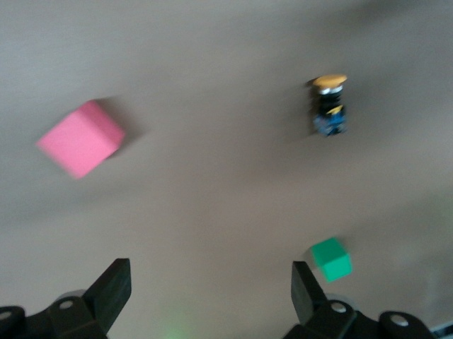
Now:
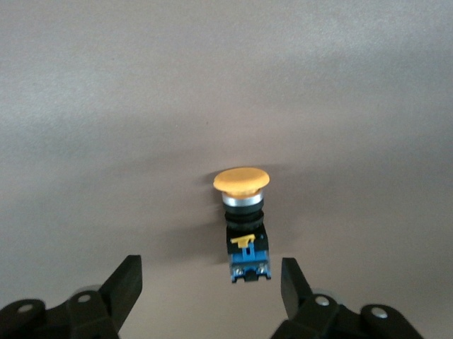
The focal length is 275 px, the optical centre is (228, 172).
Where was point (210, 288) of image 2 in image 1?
[304, 150]
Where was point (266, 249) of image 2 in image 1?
[345, 115]
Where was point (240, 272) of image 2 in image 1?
[330, 130]
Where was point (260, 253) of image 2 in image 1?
[342, 117]
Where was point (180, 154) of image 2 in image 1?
[295, 70]
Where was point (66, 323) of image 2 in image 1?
on the gripper
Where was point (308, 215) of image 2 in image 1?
[356, 100]
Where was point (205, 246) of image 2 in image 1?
[303, 124]
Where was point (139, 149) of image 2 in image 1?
[274, 69]
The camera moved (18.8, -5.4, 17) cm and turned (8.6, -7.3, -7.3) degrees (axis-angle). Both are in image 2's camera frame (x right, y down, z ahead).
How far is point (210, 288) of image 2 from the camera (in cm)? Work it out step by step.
Same point in image 1: (304, 150)
Lens distortion: small
With the camera's turn undone = (304, 150) rotated by (-8.6, 7.3, 7.3) degrees = (343, 204)
Disparity in x = 343 - 210 = 133 px
Pixels from centre = 343 - 228 = 115 px
Depth = (focal length · move right - pixels from centre · move ahead) / disparity = (275 · 18.8 - 115 · 17) / 133 = (5170 - 1955) / 133 = 3215 / 133 = 24.2 cm
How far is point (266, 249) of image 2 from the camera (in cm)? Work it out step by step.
Same point in image 1: (345, 115)
Lens distortion: small
With the camera's turn undone = (345, 115) rotated by (-8.6, 7.3, 7.3) degrees = (391, 173)
Disparity in x = 391 - 266 = 125 px
Pixels from centre = 391 - 228 = 163 px
Depth = (focal length · move right - pixels from centre · move ahead) / disparity = (275 · 18.8 - 163 · 17) / 125 = (5170 - 2771) / 125 = 2399 / 125 = 19.2 cm
